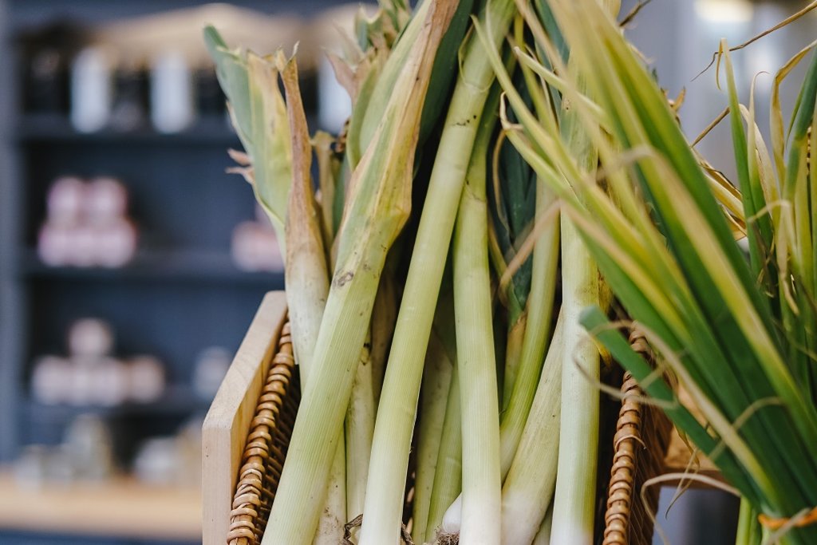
The distance from the camera to the shelf board seen at (158,269) is 212 cm.
The distance from the camera to the spot at (301,183) is 106 cm.
The distance from the camera to the leek white stem seen at (533,326) is 106 cm.
The distance from the camera to the spot at (321,432) is 103 cm.
